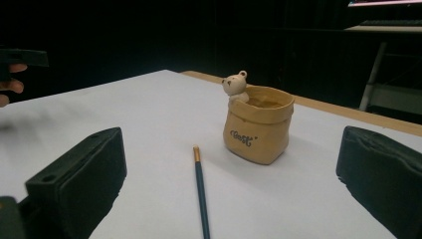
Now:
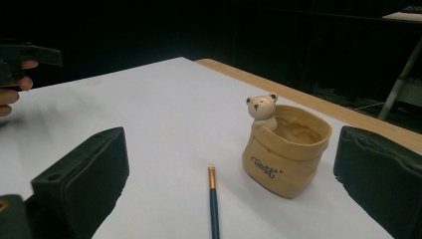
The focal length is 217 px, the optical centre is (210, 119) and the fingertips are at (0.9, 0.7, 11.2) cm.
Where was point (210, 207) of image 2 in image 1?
[196, 177]
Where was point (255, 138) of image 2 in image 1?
[231, 113]
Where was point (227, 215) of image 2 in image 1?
[212, 181]
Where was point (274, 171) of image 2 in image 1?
[250, 139]
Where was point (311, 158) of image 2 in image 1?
[279, 122]
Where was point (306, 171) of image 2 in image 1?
[277, 136]
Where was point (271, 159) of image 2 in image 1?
[246, 128]
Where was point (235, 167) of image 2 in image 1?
[218, 147]
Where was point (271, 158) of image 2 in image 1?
[246, 127]
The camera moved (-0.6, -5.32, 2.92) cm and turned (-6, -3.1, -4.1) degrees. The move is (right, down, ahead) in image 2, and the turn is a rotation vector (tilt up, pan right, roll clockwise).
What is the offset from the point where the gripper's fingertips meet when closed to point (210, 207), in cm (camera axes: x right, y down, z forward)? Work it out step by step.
In image 1: (196, 177)
Lens distortion: small
Corrected for the turn = (196, 177) rotated by (6, 3.1, 4.1) degrees = (205, 152)
Disparity in y = 152 - 207 = -55 px
Pixels from centre = 152 - 119 = 33 px
Depth = (focal length * move down - pixels from centre * move ahead) / disparity = (217 * (-5.32) - 33 * 2.92) / (-55) = (-1154.44 - 96.36) / (-55) = -1250.8 / (-55) = 22.7 cm
Right of the camera = (x - centre x) * depth / focal length = (210 - 210) * 22.7 / 217 = 0.0 cm
Down from the camera = (y - centre y) * depth / focal length = (207 - 119) * 22.7 / 217 = 9.2 cm
From the fingertips = (right, down, depth) - fingertips = (0.0, 9.2, 22.7) - (0.9, 0.7, 11.2) = (-0.9, 8.5, 11.5) cm
Is that point where the fingertips would close? no
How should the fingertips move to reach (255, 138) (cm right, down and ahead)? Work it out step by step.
In image 1: (231, 113)
Lens distortion: small
Corrected for the turn = (231, 113) rotated by (6, 3.1, 4.1) degrees = (244, 92)
Disparity in y = 92 - 138 = -46 px
Pixels from centre = 92 - 119 = -27 px
Depth = (focal length * move down - pixels from centre * move ahead) / disparity = (217 * (-5.32) - (-27) * 2.92) / (-46) = (-1154.44 - (-78.84)) / (-46) = -1075.6 / (-46) = 23.4 cm
Right of the camera = (x - centre x) * depth / focal length = (255 - 210) * 23.4 / 217 = 4.9 cm
Down from the camera = (y - centre y) * depth / focal length = (138 - 119) * 23.4 / 217 = 2.0 cm
From the fingertips = (right, down, depth) - fingertips = (4.9, 2.0, 23.4) - (0.9, 0.7, 11.2) = (4.0, 1.3, 12.2) cm
Is that point where the fingertips would close? no
